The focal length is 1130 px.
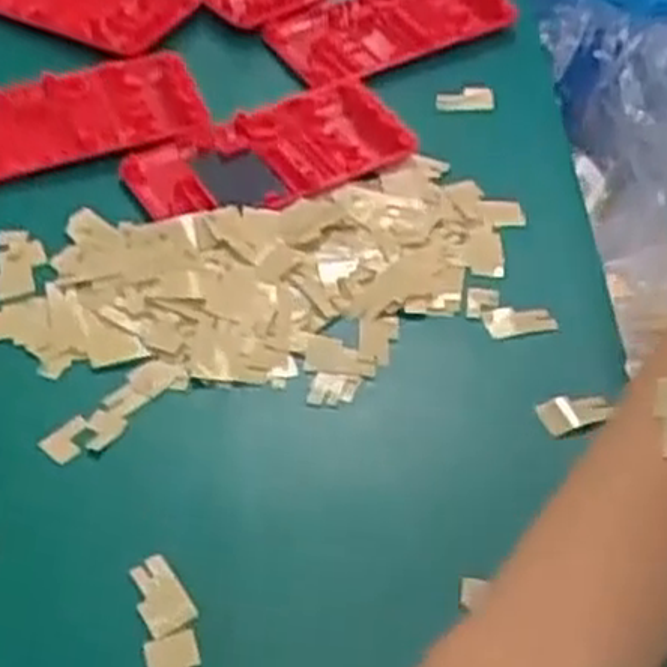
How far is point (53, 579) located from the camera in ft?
1.34

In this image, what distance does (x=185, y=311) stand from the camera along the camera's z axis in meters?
0.45

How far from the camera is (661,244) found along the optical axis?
2.683ft

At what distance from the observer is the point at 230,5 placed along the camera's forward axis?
600 mm

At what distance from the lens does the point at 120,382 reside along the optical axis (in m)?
0.43

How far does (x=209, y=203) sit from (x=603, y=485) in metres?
0.24

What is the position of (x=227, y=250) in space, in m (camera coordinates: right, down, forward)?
(-0.043, -0.034, 0.474)

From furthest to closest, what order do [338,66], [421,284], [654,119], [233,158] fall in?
[654,119] > [338,66] > [233,158] > [421,284]

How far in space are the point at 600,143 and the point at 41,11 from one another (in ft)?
1.50

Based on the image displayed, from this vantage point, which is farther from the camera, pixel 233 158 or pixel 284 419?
pixel 233 158

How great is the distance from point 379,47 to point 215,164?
0.380 feet

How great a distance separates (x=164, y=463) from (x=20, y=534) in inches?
2.18

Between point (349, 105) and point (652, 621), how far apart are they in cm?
31.4

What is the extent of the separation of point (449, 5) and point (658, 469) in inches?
13.84

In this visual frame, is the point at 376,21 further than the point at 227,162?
Yes

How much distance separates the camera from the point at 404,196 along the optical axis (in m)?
0.50

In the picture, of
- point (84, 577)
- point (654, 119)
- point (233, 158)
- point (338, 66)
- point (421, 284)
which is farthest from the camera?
point (654, 119)

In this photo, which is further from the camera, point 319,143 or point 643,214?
point 643,214

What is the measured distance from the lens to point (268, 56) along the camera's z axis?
59.2 cm

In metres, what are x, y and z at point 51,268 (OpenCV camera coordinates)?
(-0.114, -0.026, 0.473)

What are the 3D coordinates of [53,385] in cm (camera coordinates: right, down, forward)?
(-10.4, 2.0, 43.2)

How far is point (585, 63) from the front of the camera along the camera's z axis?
0.85 meters

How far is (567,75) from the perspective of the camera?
84.8cm
